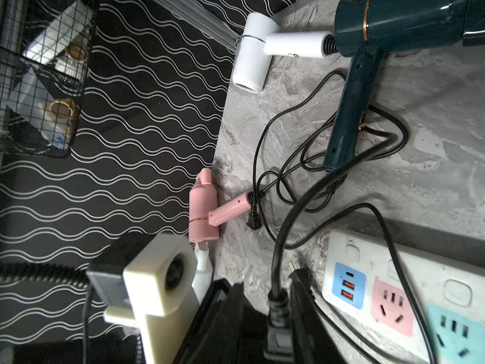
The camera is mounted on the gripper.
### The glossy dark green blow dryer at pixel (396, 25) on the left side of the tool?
no

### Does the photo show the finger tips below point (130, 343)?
no

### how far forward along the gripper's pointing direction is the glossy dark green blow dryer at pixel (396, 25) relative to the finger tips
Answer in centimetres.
19.1 centimetres

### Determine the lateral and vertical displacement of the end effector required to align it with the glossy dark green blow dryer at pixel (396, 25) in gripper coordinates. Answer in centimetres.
12.5 centimetres to the right / 12.5 centimetres up

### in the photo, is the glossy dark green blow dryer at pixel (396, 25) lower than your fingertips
no

